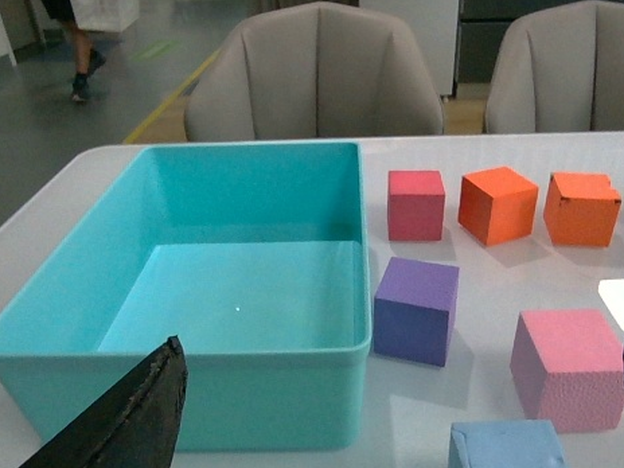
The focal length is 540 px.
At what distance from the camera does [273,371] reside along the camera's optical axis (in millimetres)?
318

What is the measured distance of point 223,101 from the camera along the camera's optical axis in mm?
1028

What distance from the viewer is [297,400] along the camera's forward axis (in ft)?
1.094

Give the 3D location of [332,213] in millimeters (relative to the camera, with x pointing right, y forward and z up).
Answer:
(25, 620, 24)

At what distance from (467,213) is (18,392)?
449 mm

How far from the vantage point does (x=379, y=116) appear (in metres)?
1.012

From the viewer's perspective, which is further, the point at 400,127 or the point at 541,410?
the point at 400,127

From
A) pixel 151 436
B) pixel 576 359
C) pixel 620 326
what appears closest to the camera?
pixel 151 436

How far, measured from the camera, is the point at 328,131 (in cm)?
107.9

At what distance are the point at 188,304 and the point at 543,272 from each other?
13.91 inches

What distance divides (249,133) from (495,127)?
473 millimetres

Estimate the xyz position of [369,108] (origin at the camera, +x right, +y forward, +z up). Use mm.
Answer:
(111, 1027, 243)

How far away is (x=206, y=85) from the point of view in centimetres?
102.4

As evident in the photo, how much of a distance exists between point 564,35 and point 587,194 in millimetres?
615

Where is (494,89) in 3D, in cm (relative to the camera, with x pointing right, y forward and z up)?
(33.9, 97.4, 26.9)

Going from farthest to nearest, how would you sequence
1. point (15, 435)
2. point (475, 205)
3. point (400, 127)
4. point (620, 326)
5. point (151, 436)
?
point (400, 127)
point (475, 205)
point (620, 326)
point (15, 435)
point (151, 436)

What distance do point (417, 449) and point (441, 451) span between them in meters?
0.016

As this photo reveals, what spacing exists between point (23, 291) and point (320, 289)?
0.842 feet

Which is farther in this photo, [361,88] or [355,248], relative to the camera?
[361,88]

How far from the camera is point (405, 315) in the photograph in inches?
16.12

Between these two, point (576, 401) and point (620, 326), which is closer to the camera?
point (576, 401)

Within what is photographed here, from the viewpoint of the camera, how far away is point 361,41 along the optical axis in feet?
3.356

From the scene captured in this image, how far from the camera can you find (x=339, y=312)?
1.634 ft
